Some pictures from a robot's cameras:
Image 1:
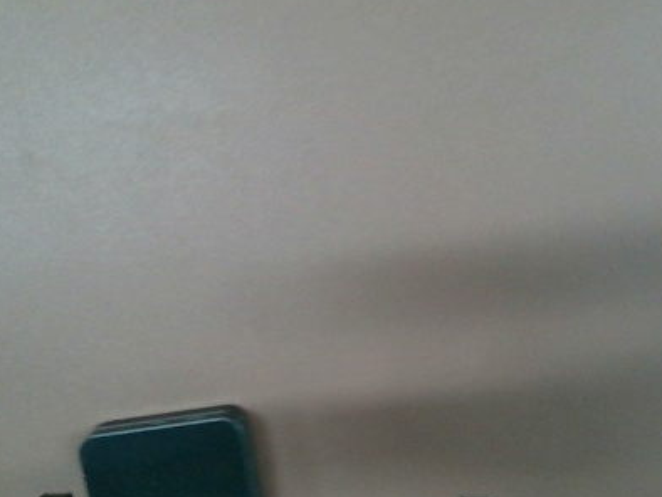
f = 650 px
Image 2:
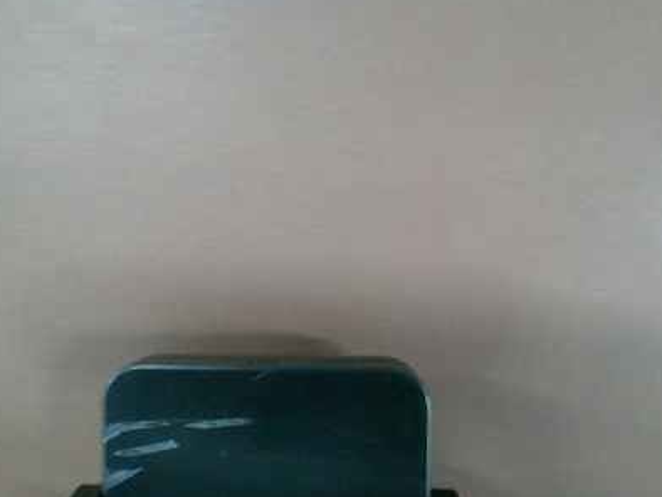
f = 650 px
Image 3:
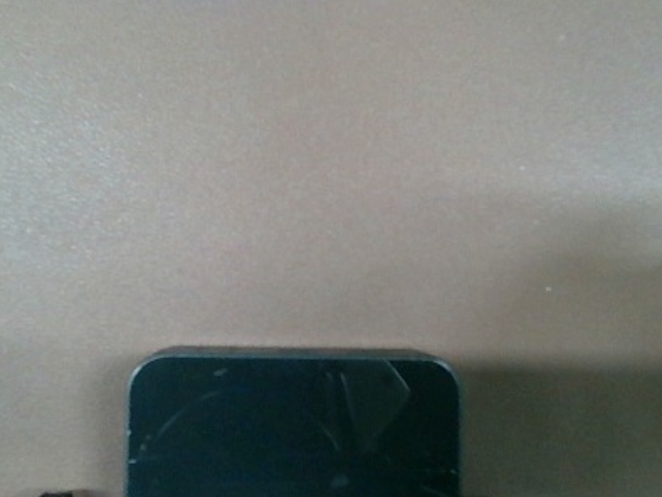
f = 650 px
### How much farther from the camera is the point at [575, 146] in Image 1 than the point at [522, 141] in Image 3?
107 millimetres.

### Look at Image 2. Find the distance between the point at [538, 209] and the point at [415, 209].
Approx. 33 millimetres.

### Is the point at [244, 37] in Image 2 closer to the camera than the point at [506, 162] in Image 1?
Yes.

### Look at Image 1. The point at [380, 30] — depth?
Approx. 265 millimetres.

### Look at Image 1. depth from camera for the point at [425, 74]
Approx. 266 millimetres.

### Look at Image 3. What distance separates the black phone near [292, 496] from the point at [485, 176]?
Approx. 86 millimetres.

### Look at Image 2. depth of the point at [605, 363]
Approx. 177 millimetres.

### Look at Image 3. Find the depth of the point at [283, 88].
Approx. 155 millimetres.

